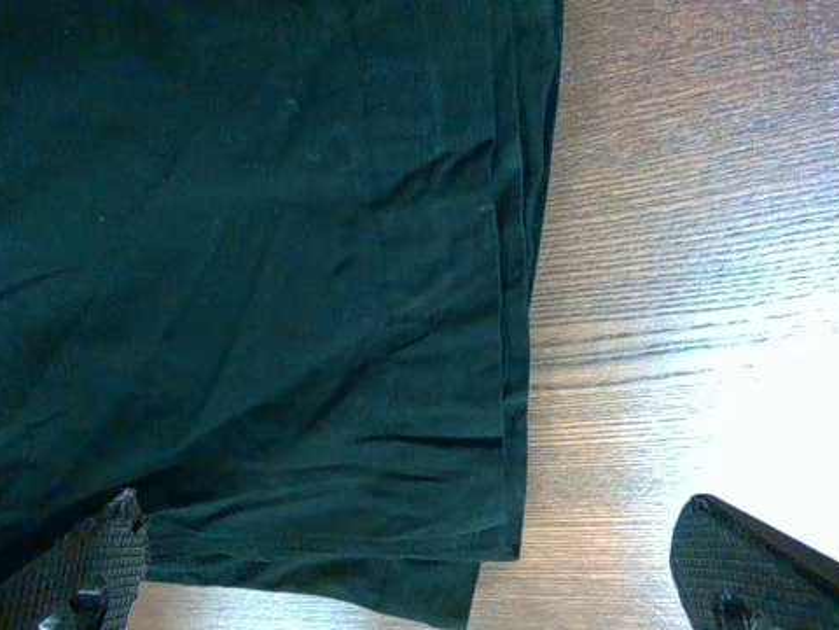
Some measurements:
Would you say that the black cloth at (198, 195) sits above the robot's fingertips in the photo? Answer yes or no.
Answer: yes
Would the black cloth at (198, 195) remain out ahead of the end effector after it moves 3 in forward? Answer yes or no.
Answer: yes
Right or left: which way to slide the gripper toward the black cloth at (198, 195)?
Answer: left
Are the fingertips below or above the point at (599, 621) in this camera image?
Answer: above
